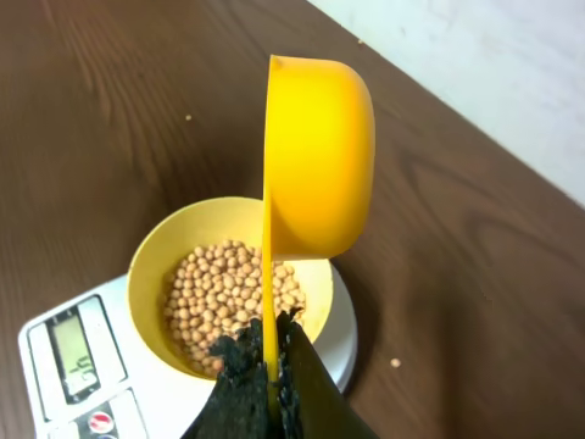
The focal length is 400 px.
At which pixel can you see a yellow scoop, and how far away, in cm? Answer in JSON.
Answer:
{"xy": [318, 159], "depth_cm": 10.1}

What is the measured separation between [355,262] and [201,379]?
18.1 cm

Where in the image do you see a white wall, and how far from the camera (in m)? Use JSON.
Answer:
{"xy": [533, 73], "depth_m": 0.386}

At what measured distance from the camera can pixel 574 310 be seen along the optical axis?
333mm

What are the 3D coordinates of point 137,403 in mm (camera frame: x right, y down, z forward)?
(-97, 114, 238)

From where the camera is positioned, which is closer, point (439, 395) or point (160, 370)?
point (160, 370)

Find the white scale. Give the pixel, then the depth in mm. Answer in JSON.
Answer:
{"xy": [56, 390], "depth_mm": 242}

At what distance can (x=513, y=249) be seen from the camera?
0.363 meters

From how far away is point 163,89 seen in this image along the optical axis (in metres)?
0.452

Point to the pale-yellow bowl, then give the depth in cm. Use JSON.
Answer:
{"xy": [148, 271], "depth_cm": 24.1}

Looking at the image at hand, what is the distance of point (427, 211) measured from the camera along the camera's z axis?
378mm

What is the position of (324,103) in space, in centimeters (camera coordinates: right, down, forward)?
(0.8, -3.0, 10.4)

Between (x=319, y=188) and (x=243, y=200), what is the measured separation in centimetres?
16.5

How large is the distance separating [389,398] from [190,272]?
0.530 ft

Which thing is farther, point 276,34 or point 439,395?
point 276,34

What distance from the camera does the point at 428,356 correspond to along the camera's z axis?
0.298 m

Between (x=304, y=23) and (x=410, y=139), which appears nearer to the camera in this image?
(x=410, y=139)

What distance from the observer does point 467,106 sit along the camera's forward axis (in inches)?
17.98

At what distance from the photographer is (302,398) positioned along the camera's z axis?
64 millimetres

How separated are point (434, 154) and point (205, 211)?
27.0 centimetres

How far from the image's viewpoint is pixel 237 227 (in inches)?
10.89
